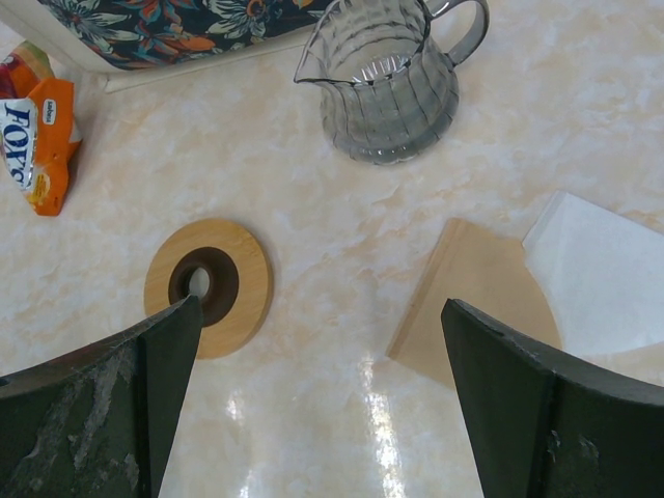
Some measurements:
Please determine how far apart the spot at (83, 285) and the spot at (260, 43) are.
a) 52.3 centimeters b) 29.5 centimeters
b) 29.5 centimeters
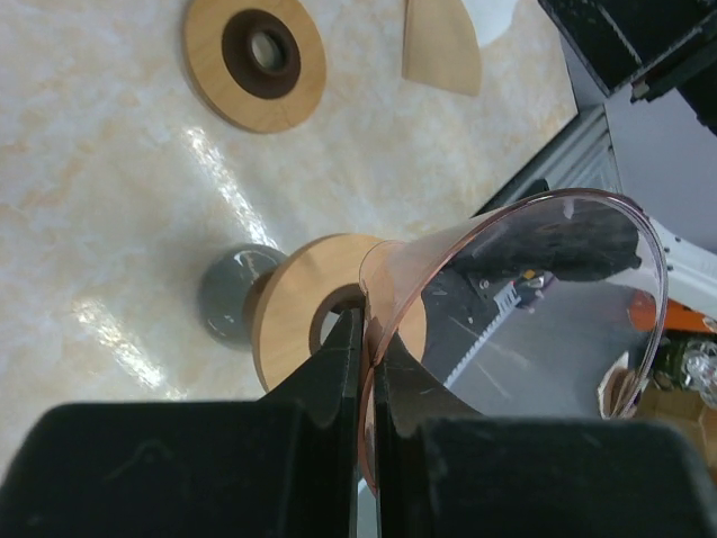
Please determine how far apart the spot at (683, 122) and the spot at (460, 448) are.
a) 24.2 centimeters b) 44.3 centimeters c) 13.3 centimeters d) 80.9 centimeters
d) 80.9 centimeters
